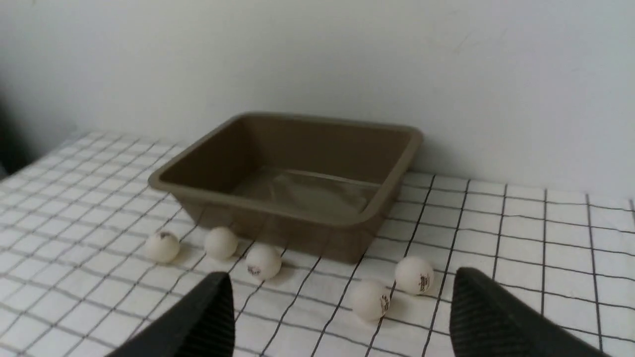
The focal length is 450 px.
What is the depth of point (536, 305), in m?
0.446
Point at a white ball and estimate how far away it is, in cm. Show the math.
Pixel: (413, 271)
Endpoints: (395, 275), (433, 275)
Apparent size = 433 − 395 = 38 px
Physical size ≈ 4.0 cm
Depth = focal length × physical size / apparent size = 450 × 4.0 / 38 = 47.4 cm
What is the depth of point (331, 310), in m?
0.475
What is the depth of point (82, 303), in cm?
55.4
